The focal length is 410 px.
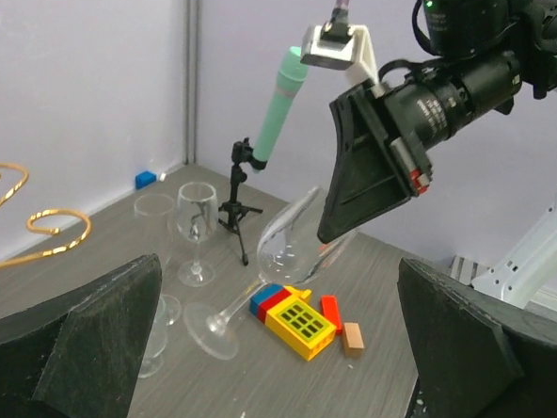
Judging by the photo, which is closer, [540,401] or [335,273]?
[540,401]

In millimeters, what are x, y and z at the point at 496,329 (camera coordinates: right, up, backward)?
(44, -24, -80)

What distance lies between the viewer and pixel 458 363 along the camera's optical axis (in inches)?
3.80

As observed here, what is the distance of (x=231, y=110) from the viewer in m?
1.014

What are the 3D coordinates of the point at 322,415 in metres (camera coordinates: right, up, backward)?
(0.061, -0.285, -0.555)

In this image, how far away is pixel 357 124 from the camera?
32.1 centimetres

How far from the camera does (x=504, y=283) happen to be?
547mm

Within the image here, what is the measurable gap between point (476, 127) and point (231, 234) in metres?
0.527

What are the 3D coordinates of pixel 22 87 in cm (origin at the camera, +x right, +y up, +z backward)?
(-42.2, 20.0, -67.2)

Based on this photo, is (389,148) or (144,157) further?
(144,157)

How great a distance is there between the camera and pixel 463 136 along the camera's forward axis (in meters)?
0.776

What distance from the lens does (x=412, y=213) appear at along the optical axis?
892 millimetres

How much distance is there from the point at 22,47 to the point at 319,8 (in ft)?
1.753

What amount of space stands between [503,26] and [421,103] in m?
0.079

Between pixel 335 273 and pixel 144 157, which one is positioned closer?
pixel 335 273

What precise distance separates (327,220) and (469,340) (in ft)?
0.828

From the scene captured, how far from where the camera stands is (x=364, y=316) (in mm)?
718

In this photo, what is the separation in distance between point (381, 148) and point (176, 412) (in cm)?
43.9

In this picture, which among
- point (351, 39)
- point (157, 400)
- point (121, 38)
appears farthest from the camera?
point (121, 38)

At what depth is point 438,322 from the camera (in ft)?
0.355

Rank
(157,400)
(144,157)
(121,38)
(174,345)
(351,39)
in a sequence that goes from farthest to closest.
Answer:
(144,157) > (121,38) > (174,345) > (157,400) > (351,39)

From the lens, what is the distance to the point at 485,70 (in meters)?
0.319

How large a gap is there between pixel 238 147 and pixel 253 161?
4.6cm
